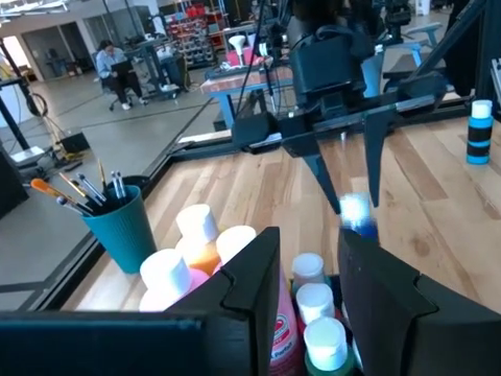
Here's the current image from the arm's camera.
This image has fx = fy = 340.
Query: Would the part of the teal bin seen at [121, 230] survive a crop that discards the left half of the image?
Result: No.
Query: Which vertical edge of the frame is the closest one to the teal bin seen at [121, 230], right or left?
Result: Left.
